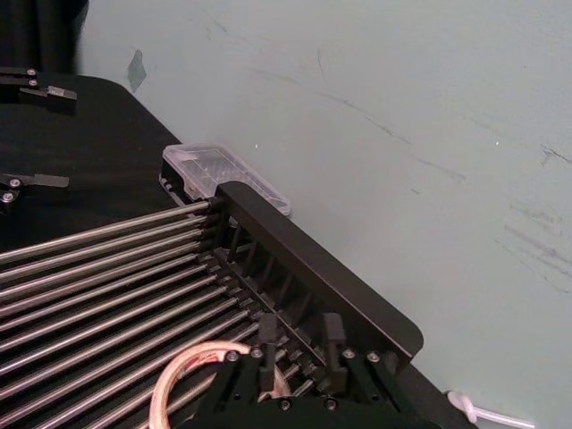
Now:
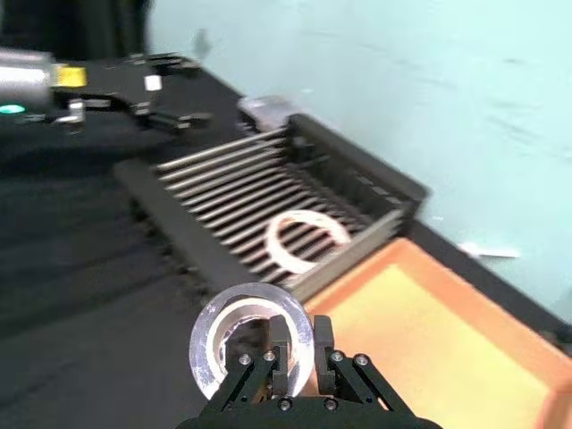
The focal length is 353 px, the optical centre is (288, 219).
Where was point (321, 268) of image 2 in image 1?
out of view
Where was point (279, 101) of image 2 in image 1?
[217, 155]
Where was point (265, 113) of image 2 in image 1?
[196, 171]
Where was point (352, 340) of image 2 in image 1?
out of view
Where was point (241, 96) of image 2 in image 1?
[171, 142]
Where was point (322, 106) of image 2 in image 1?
[272, 170]
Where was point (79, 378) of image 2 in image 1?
out of view
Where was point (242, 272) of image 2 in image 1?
out of view
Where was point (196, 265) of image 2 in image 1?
out of view
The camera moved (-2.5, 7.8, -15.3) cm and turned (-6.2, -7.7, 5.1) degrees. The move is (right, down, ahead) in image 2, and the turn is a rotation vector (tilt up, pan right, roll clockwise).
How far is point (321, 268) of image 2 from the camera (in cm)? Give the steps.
Match in image 1: out of view, so can't triangulate
Estimated depth ≈ 29.7 cm
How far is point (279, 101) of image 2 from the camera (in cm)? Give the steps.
Match in image 1: (217, 155)
Lens distortion: small
With the camera's turn undone = (217, 155) rotated by (6.2, 7.7, -5.1) degrees = (257, 121)
Disparity in x = 257 - 279 = -22 px
Pixels from centre = 257 - 288 = -31 px
Depth = (focal length · move right - pixels from centre · move ahead) / disparity = (353 · (-2.5) - (-31) · (-15.3)) / (-22) = (-882.5 - 474.3) / (-22) = -1356.8 / (-22) = 61.7 cm
